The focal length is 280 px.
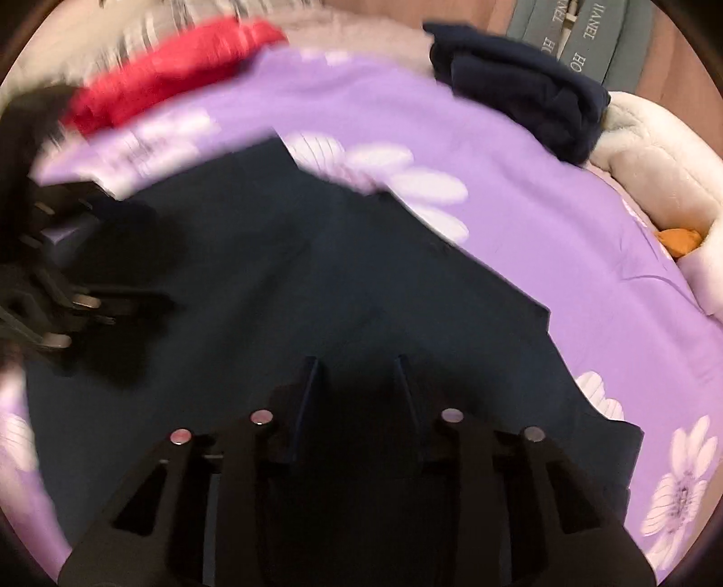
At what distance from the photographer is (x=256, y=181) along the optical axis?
20.5cm

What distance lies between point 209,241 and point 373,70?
363mm

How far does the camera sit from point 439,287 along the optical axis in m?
0.180

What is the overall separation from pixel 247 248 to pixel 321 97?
1.036ft

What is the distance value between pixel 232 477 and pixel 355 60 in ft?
1.649

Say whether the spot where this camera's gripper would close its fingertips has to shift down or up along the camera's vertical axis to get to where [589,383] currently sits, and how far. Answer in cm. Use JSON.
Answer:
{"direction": "down", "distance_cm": 4.0}

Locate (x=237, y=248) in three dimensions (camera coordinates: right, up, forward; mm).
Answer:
(-83, 32, 176)

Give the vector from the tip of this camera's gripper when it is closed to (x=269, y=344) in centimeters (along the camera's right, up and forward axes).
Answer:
(-5.2, 0.9, 2.0)

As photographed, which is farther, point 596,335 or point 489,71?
point 489,71

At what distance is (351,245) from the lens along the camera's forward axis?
0.191 m

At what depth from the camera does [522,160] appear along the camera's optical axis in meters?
0.260

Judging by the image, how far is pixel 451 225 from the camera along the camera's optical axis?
0.784 feet

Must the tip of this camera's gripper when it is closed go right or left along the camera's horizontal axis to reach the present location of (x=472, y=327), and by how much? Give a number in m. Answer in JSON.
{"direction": "right", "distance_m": 0.070}

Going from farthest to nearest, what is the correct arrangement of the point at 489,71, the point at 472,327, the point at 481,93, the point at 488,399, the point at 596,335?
the point at 481,93
the point at 489,71
the point at 596,335
the point at 472,327
the point at 488,399

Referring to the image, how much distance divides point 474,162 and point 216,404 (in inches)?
13.42

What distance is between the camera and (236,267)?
0.170 meters

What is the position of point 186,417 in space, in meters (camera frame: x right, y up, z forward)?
(-0.090, -0.064, 0.115)

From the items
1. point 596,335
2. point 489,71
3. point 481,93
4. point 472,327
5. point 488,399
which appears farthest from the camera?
point 481,93

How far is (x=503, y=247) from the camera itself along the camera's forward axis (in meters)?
0.233

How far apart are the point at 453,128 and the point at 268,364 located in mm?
329

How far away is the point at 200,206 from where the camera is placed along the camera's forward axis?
18.5 cm

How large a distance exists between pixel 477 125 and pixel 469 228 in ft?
0.517

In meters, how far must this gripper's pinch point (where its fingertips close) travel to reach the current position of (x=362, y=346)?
0.026

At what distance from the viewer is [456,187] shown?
27.0 cm

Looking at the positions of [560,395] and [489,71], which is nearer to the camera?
[560,395]

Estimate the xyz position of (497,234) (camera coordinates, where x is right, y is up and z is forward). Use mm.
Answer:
(133, 58, 241)

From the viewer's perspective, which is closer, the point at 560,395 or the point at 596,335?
the point at 560,395
